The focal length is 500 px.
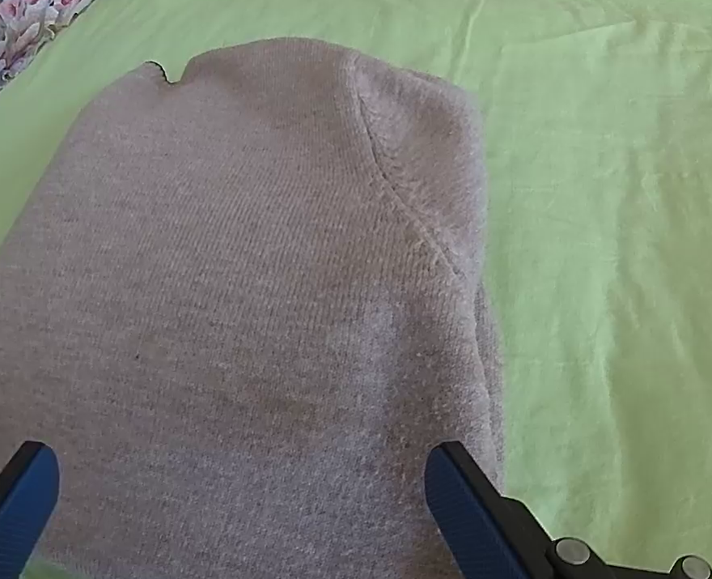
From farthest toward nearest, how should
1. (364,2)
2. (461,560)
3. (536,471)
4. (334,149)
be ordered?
(364,2) > (334,149) > (536,471) > (461,560)

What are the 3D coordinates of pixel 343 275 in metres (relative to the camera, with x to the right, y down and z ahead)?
(-0.004, -0.004, 0.162)

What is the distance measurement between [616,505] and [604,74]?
0.284 meters

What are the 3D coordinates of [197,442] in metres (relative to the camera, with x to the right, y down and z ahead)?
(-0.049, 0.048, 0.146)

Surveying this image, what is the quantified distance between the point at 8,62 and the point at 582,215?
25.35 inches

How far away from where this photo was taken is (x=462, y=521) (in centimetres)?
9.3

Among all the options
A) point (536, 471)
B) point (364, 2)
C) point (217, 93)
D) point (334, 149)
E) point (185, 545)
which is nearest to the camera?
point (185, 545)

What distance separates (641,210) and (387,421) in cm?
19.9

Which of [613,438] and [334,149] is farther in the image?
[334,149]

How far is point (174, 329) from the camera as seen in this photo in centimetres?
15.5

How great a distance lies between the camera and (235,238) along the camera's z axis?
0.572ft

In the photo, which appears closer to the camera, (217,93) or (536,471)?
(536,471)

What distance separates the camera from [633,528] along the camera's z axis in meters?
0.152

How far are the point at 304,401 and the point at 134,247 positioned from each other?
8.7cm

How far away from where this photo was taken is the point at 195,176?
19.6cm

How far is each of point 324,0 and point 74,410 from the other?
38.5 centimetres

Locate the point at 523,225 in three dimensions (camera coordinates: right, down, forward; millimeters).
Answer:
(86, -32, 242)

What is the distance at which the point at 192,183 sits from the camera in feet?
0.631

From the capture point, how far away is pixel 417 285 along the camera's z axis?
0.156 metres

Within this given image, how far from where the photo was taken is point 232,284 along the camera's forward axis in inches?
6.43

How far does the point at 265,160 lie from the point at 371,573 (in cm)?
16.6

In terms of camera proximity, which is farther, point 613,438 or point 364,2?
point 364,2

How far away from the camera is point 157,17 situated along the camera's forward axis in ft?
1.386
